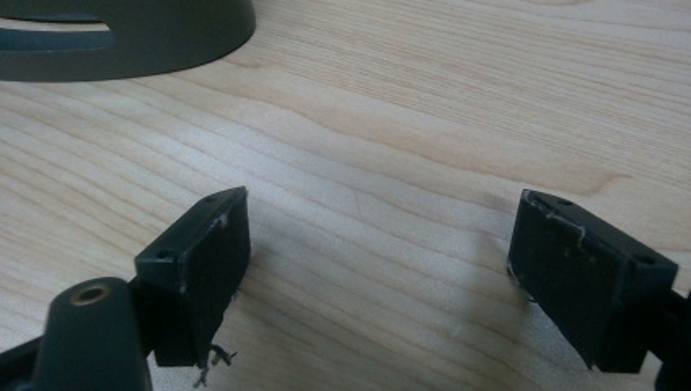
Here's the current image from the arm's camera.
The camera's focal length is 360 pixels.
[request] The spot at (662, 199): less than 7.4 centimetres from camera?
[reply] No.
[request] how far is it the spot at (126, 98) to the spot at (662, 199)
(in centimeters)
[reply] Approx. 25.5 centimetres.
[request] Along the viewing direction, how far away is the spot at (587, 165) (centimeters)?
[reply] Approx. 15.9 centimetres.
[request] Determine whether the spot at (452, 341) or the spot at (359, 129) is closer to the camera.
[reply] The spot at (452, 341).
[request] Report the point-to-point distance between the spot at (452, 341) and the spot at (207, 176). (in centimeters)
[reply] Approx. 12.1 centimetres.
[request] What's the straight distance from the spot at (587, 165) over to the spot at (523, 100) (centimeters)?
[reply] Approx. 4.4 centimetres.
